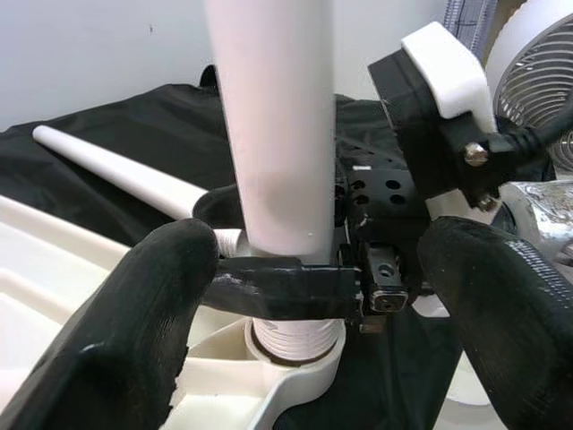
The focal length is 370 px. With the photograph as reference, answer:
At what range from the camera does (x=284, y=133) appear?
10.9 cm

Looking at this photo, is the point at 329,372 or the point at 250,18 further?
the point at 329,372

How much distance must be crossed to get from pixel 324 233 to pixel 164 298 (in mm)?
79

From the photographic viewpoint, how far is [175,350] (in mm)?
70

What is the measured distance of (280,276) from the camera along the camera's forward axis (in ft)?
0.408

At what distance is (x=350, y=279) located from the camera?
127mm

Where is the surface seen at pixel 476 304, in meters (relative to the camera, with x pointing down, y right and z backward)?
(0.019, 0.039, -0.075)

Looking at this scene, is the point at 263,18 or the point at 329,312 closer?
the point at 263,18

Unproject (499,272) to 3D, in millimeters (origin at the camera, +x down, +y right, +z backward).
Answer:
(11, 40, -69)

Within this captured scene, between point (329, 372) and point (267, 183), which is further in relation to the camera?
point (329, 372)

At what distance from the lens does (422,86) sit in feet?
0.327

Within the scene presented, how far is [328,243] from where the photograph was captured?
0.138 m

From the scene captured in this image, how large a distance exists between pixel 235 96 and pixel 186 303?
0.205 ft

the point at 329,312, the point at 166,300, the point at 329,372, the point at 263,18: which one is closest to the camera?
the point at 166,300

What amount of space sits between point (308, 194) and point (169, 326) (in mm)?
68

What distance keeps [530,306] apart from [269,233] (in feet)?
0.278

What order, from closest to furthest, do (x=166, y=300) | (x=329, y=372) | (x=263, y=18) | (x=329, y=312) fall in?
(x=166, y=300) < (x=263, y=18) < (x=329, y=312) < (x=329, y=372)

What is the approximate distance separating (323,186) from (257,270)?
1.43 inches

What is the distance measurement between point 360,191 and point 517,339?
87 mm

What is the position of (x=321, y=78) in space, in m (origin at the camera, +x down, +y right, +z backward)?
(-0.039, 0.009, -0.105)

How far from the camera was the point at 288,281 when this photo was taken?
0.124m

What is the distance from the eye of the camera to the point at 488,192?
10.9cm

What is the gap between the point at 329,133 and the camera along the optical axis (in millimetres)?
116
